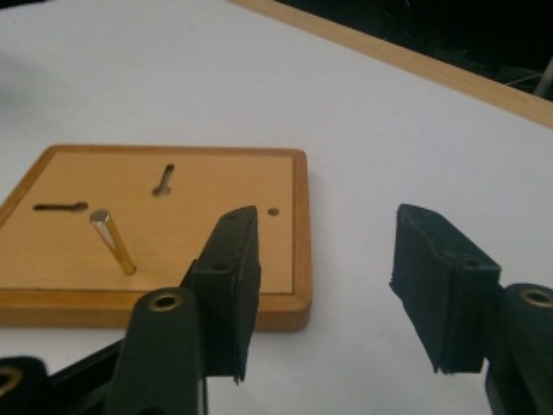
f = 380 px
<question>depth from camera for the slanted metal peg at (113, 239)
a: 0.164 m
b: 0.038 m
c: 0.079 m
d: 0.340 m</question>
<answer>a: 0.164 m</answer>
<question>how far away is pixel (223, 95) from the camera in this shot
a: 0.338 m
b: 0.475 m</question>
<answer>a: 0.338 m</answer>
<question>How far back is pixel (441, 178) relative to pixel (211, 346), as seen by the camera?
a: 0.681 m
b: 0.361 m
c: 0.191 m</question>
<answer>c: 0.191 m</answer>
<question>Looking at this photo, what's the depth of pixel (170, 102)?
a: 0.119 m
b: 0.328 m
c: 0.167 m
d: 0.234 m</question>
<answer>b: 0.328 m</answer>
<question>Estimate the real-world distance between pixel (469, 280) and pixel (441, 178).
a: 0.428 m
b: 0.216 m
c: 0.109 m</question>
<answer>b: 0.216 m</answer>
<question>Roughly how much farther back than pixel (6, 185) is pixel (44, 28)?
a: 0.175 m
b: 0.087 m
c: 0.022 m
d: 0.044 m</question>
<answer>a: 0.175 m</answer>
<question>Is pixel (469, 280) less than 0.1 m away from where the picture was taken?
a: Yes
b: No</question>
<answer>a: Yes</answer>
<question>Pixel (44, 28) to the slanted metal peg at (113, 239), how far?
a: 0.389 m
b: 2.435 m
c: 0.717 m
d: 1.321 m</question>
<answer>a: 0.389 m</answer>
